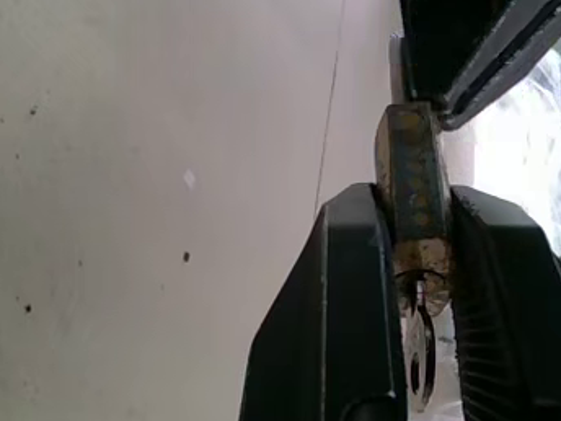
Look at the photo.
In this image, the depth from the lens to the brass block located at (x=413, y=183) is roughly 8.9 centimeters.
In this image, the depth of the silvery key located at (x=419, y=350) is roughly 8.3 centimeters.
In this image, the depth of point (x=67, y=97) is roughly 18.7 centimeters.
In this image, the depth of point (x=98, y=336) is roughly 19.1 centimeters.
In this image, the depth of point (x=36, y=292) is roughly 17.2 centimeters.
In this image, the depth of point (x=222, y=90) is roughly 26.6 centimeters.
